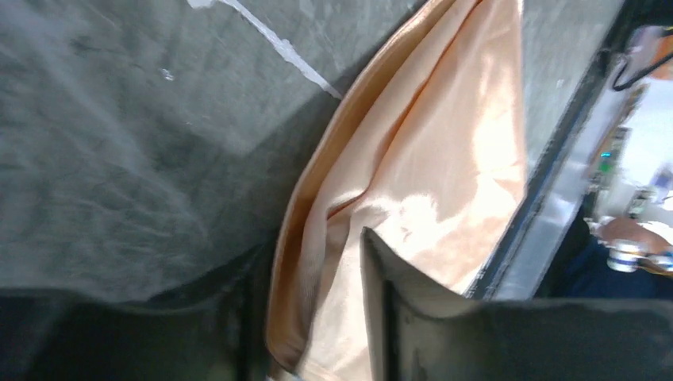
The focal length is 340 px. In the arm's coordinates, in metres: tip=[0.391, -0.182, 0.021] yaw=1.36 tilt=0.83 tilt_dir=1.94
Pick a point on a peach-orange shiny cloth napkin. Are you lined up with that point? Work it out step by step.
Peach-orange shiny cloth napkin: at (414, 174)
Spot straight below the gripper: (321, 232)
Error right in the image: about 0.069 m
Error up in the image: about 0.007 m
Image right, in the arm's axes = (cos(yaw), sin(yaw)) = (cos(1.36), sin(1.36)) = (0.209, 0.978)
Image up, in the arm's axes = (-sin(yaw), cos(yaw)) = (-0.978, 0.209)
Move = error right * image right + error up * image up = 0.069 * (0.209, 0.978) + 0.007 * (-0.978, 0.209) = (0.008, 0.069) m
Target = tip + move = (0.391, -0.182) + (0.008, 0.069) = (0.399, -0.113) m
Length of the move = sqrt(0.008^2 + 0.069^2) = 0.069 m
Lined up (within 0.02 m)? 0.069 >= 0.02, so no
